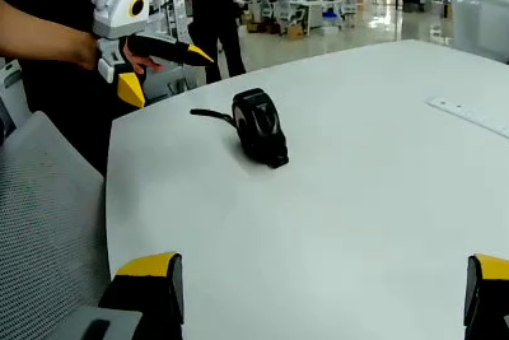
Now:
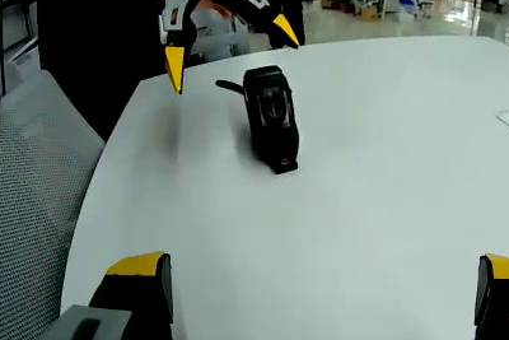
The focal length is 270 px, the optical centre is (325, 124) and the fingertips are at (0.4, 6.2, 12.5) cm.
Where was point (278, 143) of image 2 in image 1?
[269, 146]
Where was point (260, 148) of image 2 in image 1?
[255, 152]
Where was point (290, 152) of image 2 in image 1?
[281, 150]
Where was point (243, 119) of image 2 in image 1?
[231, 134]
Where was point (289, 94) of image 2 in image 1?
[274, 108]
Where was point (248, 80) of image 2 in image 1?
[240, 102]
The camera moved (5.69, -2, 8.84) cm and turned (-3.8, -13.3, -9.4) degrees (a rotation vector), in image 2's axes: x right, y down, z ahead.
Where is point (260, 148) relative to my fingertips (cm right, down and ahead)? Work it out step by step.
Same point in image 1: (255, 152)
Lens distortion: small
Without the rotation = (255, 152) rotated by (3.8, 13.3, 9.4) degrees = (317, 127)
Parallax in x = 317 − 260 = 57 px
Pixels from centre = 317 − 325 = -8 px
Depth = (focal length × move right − pixels from centre × move ahead) ÷ parallax = (270 × 5.69 − (-8) × 8.84) ÷ 57 = (1536.3 − (-70.72)) ÷ 57 = 1607.02 ÷ 57 = 28.2 cm
Right of the camera ≈ -7.0 cm
Down from the camera ≈ 2.5 cm
From the fingertips = (right, down, depth) − fingertips = (-7.0, 2.5, 28.2) − (0.4, 6.2, 12.5) = (-7.4, -3.7, 15.7) cm
Between the fingers? no
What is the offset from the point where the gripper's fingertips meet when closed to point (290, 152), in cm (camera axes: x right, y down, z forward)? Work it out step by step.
Same point in image 1: (281, 150)
Lens distortion: small
Without the rotation = (281, 150) rotated by (3.8, 13.3, 9.4) degrees = (342, 130)
Parallax in x = 342 − 290 = 52 px
Pixels from centre = 342 − 325 = 17 px
Depth = (focal length × move right − pixels from centre × move ahead) ÷ parallax = (270 × 5.69 − 17 × 8.84) ÷ 52 = (1536.3 − 150.28) ÷ 52 = 1386.02 ÷ 52 = 26.7 cm
Right of the camera = (x − centre x) × depth ÷ focal length = (290 − 325) × 26.7 ÷ 270 = -3.5 cm
Down from the camera = (y − centre y) × depth ÷ focal length = (152 − 124) × 26.7 ÷ 270 = 2.8 cm
From the fingertips = (right, down, depth) − fingertips = (-3.5, 2.8, 26.7) − (0.4, 6.2, 12.5) = (-3.9, -3.4, 14.2) cm
Between the fingers? no
